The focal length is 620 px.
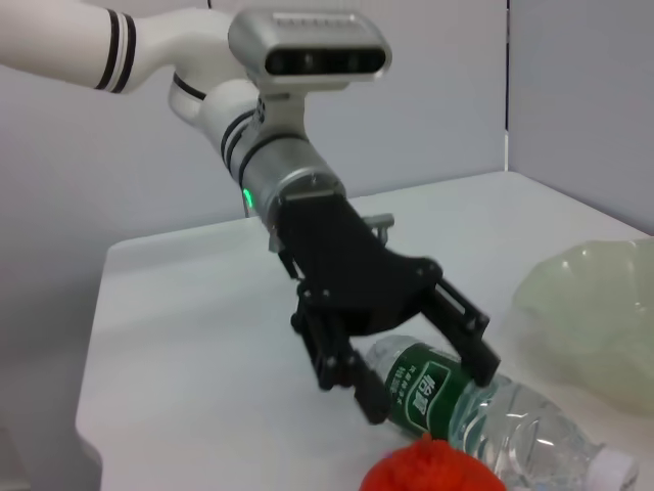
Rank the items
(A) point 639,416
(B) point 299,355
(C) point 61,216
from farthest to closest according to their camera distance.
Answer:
(C) point 61,216
(B) point 299,355
(A) point 639,416

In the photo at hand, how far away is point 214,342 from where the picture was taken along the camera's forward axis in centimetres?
57.3

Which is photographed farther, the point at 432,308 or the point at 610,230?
the point at 610,230

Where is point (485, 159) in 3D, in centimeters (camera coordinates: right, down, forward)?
(23.0, -13.3, 93.9)

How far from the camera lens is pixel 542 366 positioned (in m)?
0.490

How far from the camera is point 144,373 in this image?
0.536 m

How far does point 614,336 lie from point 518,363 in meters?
0.085

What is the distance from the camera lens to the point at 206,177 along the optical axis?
0.840 m

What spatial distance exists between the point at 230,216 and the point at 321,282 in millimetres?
573

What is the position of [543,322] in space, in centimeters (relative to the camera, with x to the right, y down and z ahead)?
(16.5, 6.0, 49.0)

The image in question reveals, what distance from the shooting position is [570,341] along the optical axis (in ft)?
1.639

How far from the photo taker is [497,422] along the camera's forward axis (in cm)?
36.8

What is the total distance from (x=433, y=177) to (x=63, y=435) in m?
0.673

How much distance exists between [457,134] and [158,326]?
1.719 feet

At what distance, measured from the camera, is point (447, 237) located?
2.421 ft

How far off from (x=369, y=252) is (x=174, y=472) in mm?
214

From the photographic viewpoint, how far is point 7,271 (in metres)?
0.814

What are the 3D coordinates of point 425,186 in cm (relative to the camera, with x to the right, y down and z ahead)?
(13.6, -8.9, 91.7)

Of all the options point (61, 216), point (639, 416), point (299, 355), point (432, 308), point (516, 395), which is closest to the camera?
point (432, 308)

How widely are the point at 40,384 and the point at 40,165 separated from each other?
1.055 ft

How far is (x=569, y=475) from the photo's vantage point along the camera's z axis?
0.346m

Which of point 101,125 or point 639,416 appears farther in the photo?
point 101,125

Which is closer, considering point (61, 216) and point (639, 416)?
point (639, 416)
